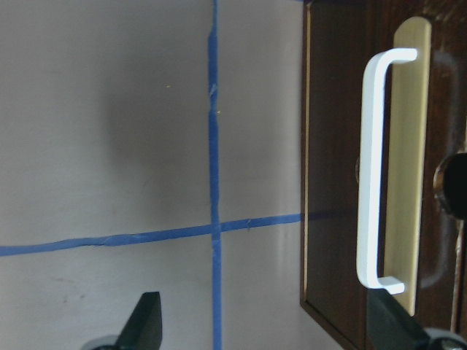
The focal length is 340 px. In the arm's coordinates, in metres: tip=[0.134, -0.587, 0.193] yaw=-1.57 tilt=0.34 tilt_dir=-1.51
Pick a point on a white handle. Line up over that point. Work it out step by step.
White handle: at (376, 67)
Going straight down, the gripper lands at: (184, 216)
Offset right in the image ≈ 0.097 m
Offset up in the image ≈ 0.119 m
Image right, in the arm's axes = (cos(yaw), sin(yaw)) = (cos(-1.57), sin(-1.57)) = (0.001, -1.000)
Image up, in the arm's axes = (-sin(yaw), cos(yaw)) = (1.000, 0.001)
Move = offset right × image right + offset up × image up = 0.097 × (0.001, -1.000) + 0.119 × (1.000, 0.001) = (0.119, -0.097) m
Target = tip + move = (0.134, -0.587) + (0.119, -0.097) = (0.253, -0.684) m
Distance to move = √(0.119² + (-0.097)²) = 0.154 m
Already lined up (within 0.02 m)? 0.154 ≥ 0.02, so no
